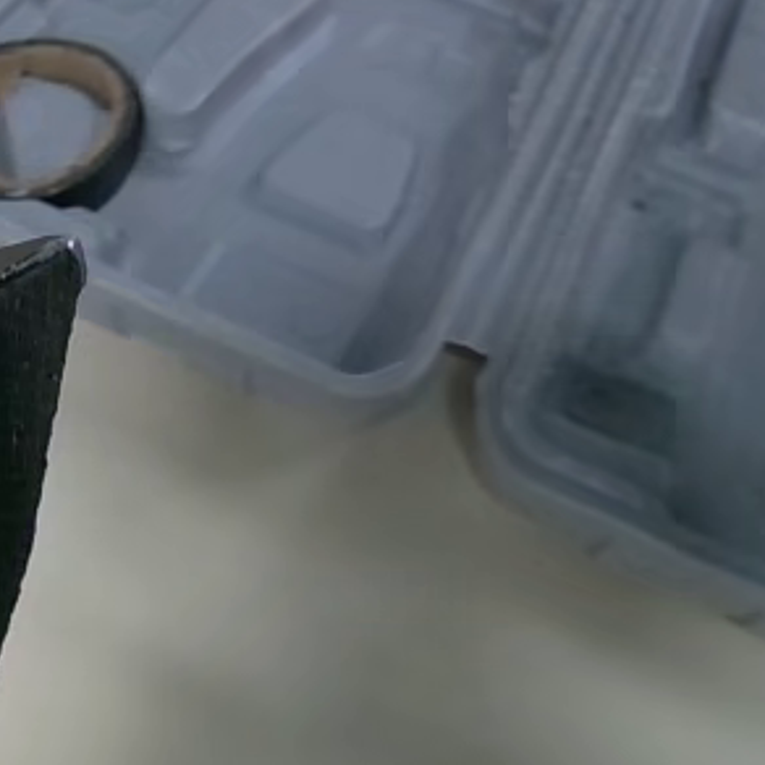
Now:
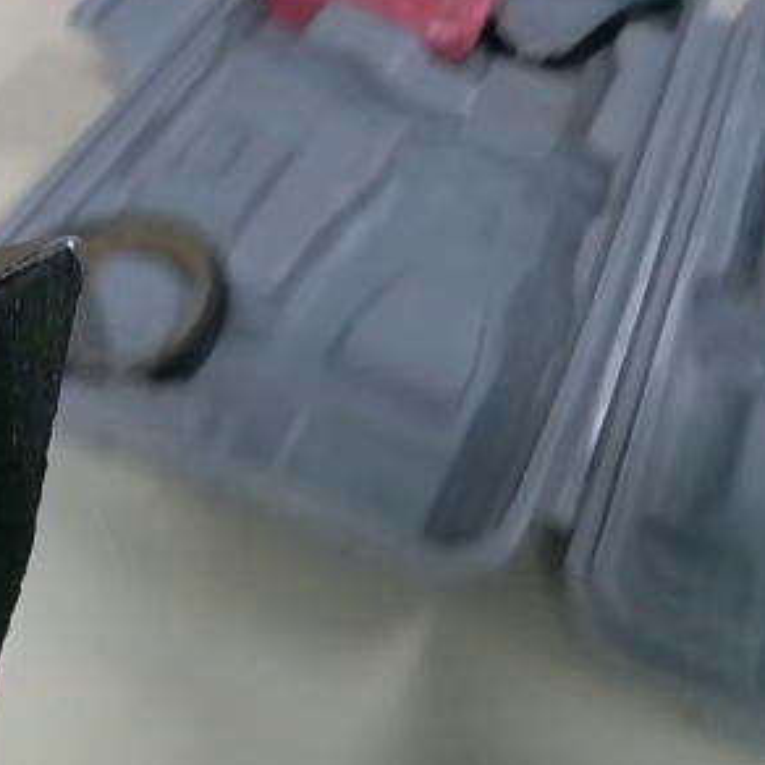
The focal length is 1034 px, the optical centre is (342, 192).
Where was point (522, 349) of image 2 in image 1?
[450, 187]
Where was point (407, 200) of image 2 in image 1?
[340, 36]
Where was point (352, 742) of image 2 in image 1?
[245, 568]
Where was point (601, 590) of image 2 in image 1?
[510, 419]
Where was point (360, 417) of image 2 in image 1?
[275, 249]
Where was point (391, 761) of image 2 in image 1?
[285, 587]
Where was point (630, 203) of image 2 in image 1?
[574, 44]
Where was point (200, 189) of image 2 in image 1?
[121, 18]
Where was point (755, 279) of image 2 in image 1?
[701, 129]
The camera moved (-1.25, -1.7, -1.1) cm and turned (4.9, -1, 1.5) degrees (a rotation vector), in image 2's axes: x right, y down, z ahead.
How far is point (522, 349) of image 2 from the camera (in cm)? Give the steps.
Same point in image 1: (450, 187)
Lens distortion: small
Without the rotation = (450, 187) rotated by (-4.9, 1, -1.5) degrees = (470, 273)
Parallax in y = 273 - 349 = -76 px
Pixels from centre = 273 - 192 = 81 px
Depth = (focal length * move down - pixels from centre * move ahead) / parallax = (1034 * (-1.7) - 81 * (-1.1)) / (-76) = (-1757.8 - (-89.1)) / (-76) = -1668.7 / (-76) = 22.0 cm
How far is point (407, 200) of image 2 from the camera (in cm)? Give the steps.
Same point in image 1: (340, 36)
Lens distortion: small
Without the rotation = (340, 36) rotated by (-4.9, 1, -1.5) degrees = (355, 125)
Parallax in y = 125 - 200 = -75 px
Pixels from centre = 125 - 192 = -67 px
Depth = (focal length * move down - pixels from centre * move ahead) / parallax = (1034 * (-1.7) - (-67) * (-1.1)) / (-75) = (-1757.8 - 73.7) / (-75) = -1831.5 / (-75) = 24.4 cm
